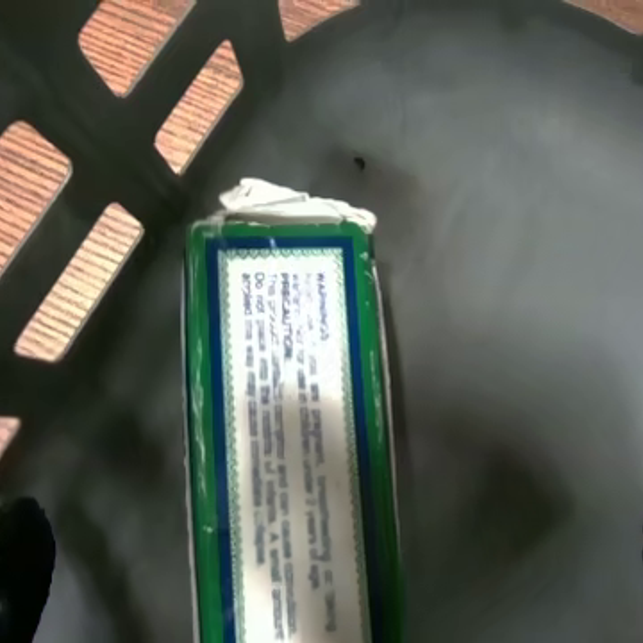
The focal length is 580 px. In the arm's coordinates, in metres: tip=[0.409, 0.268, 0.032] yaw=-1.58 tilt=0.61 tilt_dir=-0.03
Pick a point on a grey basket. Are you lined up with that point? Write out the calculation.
Grey basket: pixel (636, 268)
Where the gripper would land if lowered vertically: (345, 516)
Offset right in the image ≈ 0.055 m
Offset up in the image ≈ 0.047 m
Image right, in the arm's axes = (cos(yaw), sin(yaw)) = (cos(-1.58), sin(-1.58)) = (-0.009, -1.000)
Image up, in the arm's axes = (-sin(yaw), cos(yaw)) = (1.000, -0.009)
Move = offset right · image right + offset up · image up = 0.055 · (-0.009, -1.000) + 0.047 · (1.000, -0.009) = (0.047, -0.055) m
Goal = tip + move = (0.409, 0.268) + (0.047, -0.055) = (0.456, 0.213) m
Distance to move = √(0.047² + (-0.055)²) = 0.072 m
Lined up (within 0.02 m)? 0.072 ≥ 0.02, so no
